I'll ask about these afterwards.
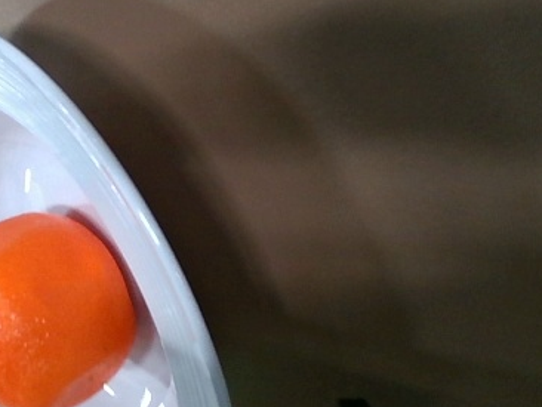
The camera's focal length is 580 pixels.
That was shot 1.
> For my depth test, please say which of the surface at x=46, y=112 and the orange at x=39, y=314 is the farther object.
The orange at x=39, y=314
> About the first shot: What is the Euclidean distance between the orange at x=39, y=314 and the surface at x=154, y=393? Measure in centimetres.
About 6.0 cm
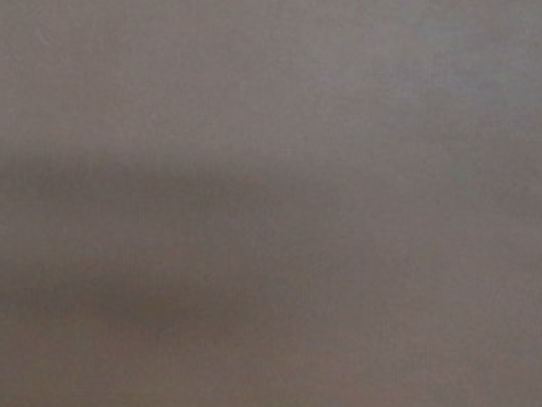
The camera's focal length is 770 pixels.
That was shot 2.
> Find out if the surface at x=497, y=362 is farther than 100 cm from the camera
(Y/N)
N
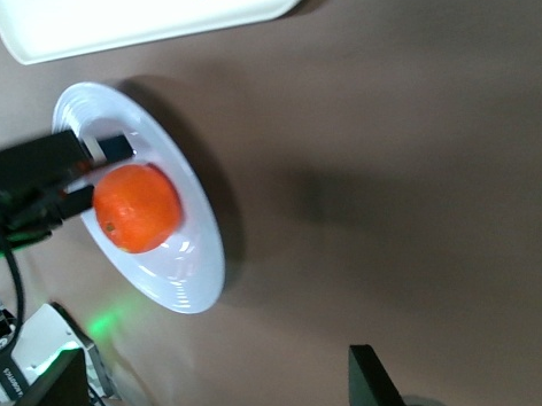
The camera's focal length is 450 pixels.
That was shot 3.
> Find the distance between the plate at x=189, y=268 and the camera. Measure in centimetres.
About 38.4 cm
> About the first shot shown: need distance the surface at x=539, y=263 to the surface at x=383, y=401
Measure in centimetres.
About 6.2 cm
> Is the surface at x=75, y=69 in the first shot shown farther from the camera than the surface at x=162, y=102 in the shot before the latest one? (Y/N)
N
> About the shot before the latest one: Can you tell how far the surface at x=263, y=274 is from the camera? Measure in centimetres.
About 54.2 cm
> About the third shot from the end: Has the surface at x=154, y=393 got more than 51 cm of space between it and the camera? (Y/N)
N
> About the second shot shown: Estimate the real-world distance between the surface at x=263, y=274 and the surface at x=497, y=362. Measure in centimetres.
About 17.2 cm
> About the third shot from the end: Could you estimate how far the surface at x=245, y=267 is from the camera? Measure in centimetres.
About 17.2 cm
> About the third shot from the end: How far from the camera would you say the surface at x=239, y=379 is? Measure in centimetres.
About 19.6 cm
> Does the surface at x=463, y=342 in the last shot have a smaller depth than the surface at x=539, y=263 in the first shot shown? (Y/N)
N
